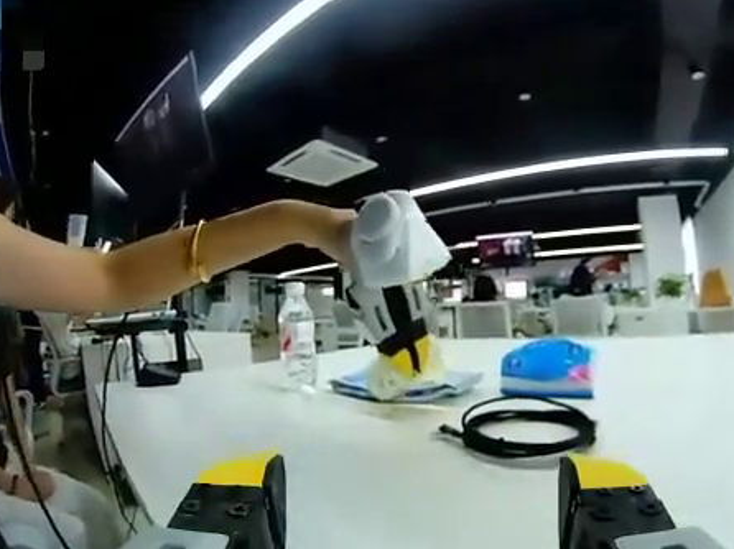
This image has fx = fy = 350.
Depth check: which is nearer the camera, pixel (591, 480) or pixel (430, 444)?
pixel (591, 480)
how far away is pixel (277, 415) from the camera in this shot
41.6 centimetres
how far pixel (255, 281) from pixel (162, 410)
545.1 centimetres
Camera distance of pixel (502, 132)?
364.7 centimetres
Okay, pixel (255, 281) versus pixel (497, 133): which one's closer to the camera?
pixel (497, 133)
